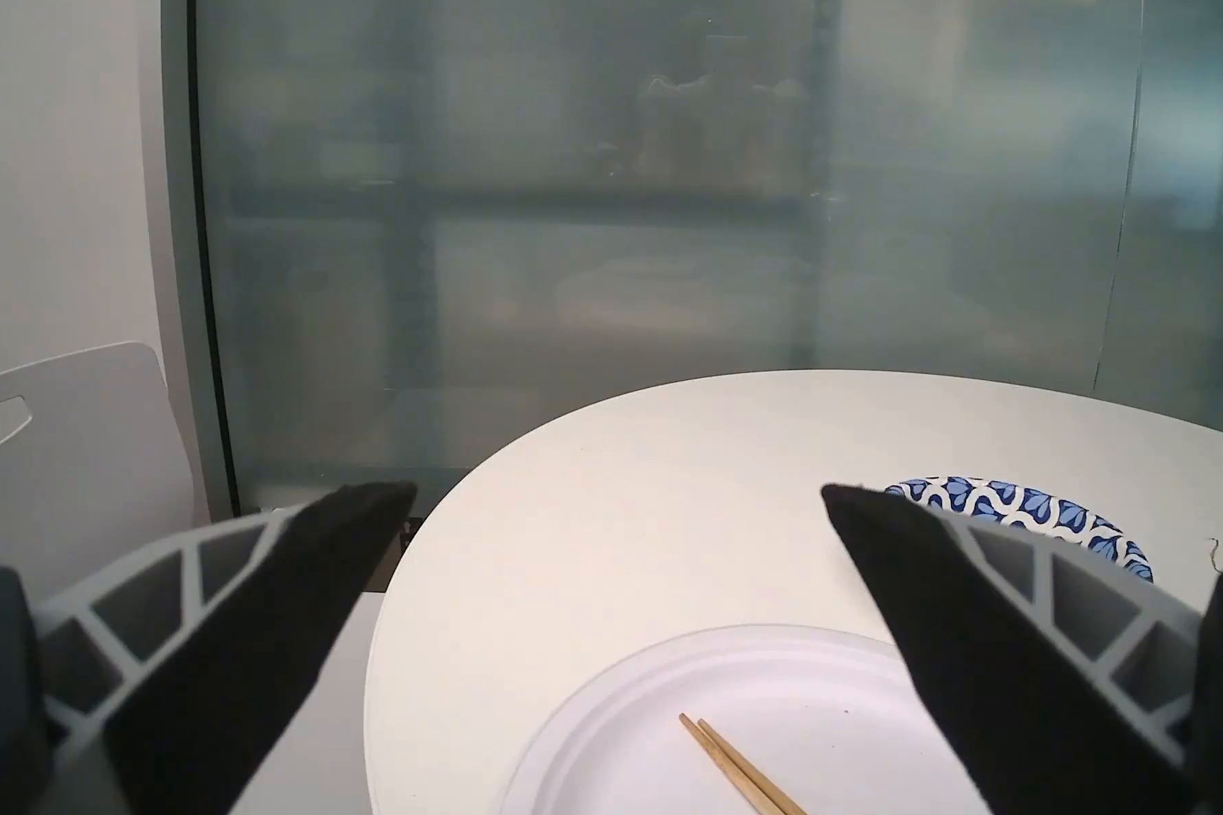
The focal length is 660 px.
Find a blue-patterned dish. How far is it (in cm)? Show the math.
Pixel: (997, 501)
Opposite edges: (923, 478), (1142, 551)
Size in pixels = sqrt((1142 - 923)^2 + (551 - 478)^2) = 231 px
Real size: about 15.3 cm
Distance = focal length * real size / size in pixels = 660 * 15.3 / 231 = 43.7 cm
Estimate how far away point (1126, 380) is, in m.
0.963
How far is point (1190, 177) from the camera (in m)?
0.884
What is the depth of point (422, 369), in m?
0.990
